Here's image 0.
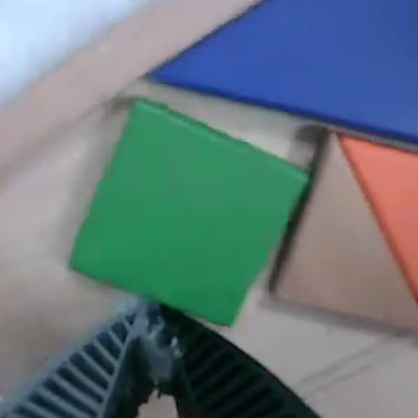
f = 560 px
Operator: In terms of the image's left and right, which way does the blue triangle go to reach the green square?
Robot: Left
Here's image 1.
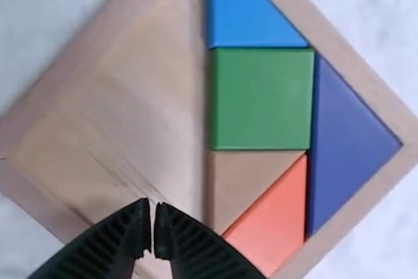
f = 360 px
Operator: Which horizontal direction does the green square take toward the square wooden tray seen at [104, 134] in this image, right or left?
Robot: Left
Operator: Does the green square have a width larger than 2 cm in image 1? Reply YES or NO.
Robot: YES
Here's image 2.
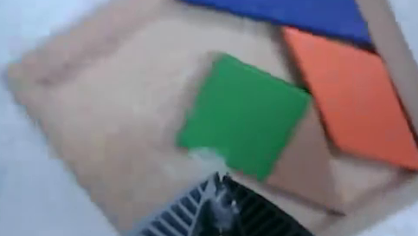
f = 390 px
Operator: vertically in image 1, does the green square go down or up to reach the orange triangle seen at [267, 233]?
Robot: Down
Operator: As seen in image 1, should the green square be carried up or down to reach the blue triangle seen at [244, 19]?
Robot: Up
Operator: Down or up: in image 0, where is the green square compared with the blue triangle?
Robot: Down
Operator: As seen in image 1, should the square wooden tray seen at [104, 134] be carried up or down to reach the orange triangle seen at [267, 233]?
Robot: Down
